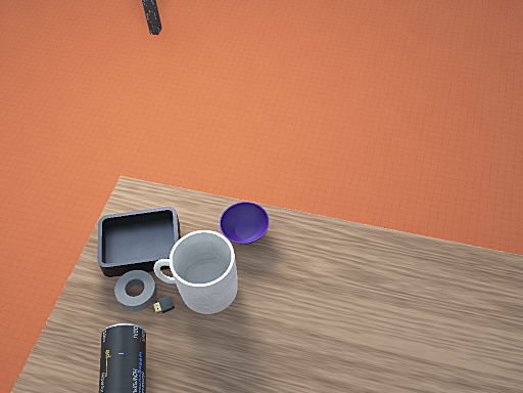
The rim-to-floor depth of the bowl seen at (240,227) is 2.5 cm.
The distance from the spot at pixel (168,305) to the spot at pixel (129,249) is 13.2 cm.
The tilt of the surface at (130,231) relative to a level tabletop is 0°.
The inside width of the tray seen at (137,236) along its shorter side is 9.1 cm.
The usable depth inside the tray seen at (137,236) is 2.6 cm.
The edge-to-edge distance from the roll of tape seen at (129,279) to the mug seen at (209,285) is 1.6 cm.
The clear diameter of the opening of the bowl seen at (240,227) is 8.1 cm.
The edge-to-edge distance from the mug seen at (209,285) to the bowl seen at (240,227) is 3.3 cm.
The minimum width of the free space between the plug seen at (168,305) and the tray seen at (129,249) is 5.5 cm.
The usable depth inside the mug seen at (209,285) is 8.9 cm.
